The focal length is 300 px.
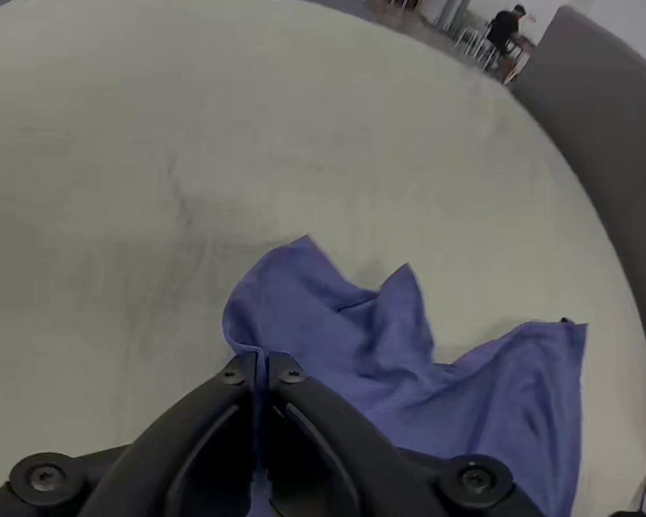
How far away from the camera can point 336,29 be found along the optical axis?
26.76 inches

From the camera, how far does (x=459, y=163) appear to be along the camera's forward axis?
1.564 feet

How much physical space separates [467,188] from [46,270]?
54.3 centimetres

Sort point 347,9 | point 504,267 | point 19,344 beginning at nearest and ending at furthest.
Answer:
point 19,344 < point 504,267 < point 347,9

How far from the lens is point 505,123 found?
761 mm

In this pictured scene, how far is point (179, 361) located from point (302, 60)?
0.533 metres

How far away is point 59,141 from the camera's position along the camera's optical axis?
0.711 ft

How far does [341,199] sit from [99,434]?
30.6 centimetres

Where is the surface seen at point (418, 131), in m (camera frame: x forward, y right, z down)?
(0.479, 0.173, -0.211)

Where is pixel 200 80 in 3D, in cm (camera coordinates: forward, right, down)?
(34.5, -16.3, -25.0)

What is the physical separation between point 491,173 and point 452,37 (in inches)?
251.61

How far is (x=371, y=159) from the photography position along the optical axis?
0.379 metres

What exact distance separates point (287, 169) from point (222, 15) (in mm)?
548

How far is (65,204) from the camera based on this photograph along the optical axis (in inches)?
7.80

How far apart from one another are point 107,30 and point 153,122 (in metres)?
0.356

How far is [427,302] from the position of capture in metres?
0.296

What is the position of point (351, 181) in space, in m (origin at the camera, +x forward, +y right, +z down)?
(0.341, 0.035, -0.087)

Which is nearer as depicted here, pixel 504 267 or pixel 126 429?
pixel 126 429

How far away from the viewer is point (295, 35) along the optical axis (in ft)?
1.821

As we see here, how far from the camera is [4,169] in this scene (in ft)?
0.573

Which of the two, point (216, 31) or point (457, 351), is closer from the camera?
point (457, 351)

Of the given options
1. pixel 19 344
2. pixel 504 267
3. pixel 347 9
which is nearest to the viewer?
pixel 19 344

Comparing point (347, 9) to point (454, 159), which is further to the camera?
point (347, 9)
